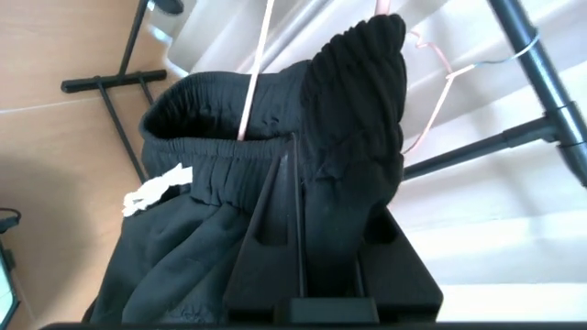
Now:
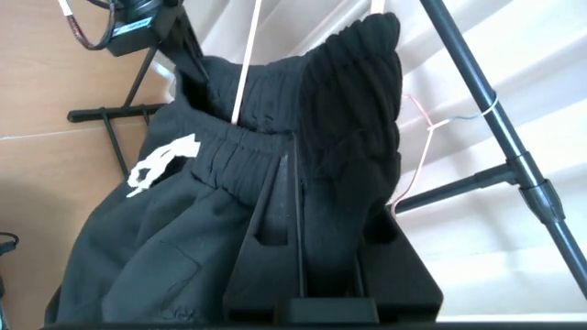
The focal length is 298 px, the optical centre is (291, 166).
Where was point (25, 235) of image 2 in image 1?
[28, 210]
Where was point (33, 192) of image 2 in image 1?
[34, 167]
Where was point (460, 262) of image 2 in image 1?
[477, 229]
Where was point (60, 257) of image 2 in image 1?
[67, 230]
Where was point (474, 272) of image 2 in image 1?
[492, 239]
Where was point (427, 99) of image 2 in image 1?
[449, 47]
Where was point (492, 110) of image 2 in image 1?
[529, 51]
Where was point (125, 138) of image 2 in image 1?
[123, 109]
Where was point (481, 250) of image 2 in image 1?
[501, 216]
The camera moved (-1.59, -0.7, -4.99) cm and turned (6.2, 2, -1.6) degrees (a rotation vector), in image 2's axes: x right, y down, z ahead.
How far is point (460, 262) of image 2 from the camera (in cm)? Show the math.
Same point in image 1: (477, 229)
Lens distortion: small
Corrected for the turn = (477, 229) rotated by (-6.2, -2, 1.6) degrees = (466, 267)
Disparity in x = 466 - 460 = 6 px, too small to triangulate
Depth ≈ 69.3 cm
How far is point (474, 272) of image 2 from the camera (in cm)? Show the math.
Same point in image 1: (492, 239)
Lens distortion: small
Corrected for the turn = (492, 239) rotated by (-6.2, -2, 1.6) degrees = (481, 278)
Disparity in x = 481 - 474 = 7 px, too small to triangulate
Depth ≈ 67.8 cm
